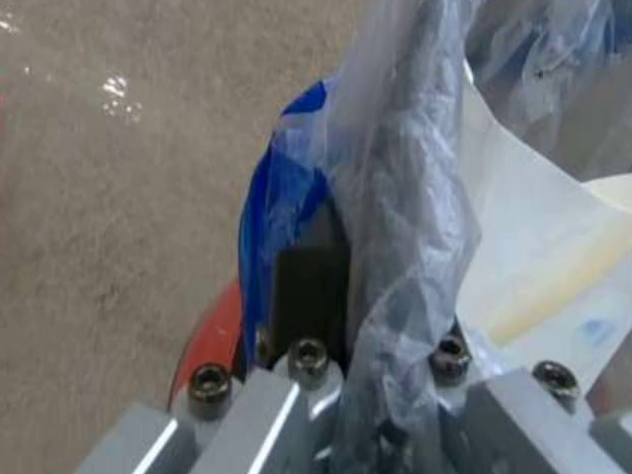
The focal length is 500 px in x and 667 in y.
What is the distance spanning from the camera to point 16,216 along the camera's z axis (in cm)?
39.9

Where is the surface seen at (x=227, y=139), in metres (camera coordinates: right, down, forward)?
(-0.090, -0.074, 0.500)

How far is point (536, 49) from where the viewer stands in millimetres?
161

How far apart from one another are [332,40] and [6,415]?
443 millimetres

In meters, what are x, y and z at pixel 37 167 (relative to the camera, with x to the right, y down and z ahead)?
(-0.239, -0.045, 0.418)

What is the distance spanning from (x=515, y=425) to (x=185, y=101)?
46.6 centimetres

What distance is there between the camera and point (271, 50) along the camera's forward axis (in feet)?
1.834

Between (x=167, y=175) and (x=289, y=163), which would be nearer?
(x=289, y=163)

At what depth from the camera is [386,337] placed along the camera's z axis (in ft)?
0.307

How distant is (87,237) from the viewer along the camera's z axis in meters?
0.416

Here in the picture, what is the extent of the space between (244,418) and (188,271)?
0.378 metres

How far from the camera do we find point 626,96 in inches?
7.19

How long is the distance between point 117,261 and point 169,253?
44mm

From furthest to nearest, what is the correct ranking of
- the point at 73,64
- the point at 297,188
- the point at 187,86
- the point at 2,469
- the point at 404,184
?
the point at 187,86 → the point at 73,64 → the point at 2,469 → the point at 297,188 → the point at 404,184

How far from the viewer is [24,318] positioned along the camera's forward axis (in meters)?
0.379

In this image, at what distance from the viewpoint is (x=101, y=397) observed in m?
0.383

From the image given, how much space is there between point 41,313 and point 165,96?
0.637 ft

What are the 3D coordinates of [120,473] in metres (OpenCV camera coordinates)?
(-0.028, 0.026, 0.071)

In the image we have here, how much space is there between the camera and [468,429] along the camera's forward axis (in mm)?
89

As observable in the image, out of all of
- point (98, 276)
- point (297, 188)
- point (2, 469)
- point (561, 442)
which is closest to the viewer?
point (561, 442)

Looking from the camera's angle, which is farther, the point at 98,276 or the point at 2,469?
the point at 98,276

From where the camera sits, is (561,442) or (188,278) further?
(188,278)

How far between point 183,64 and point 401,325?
0.465 m
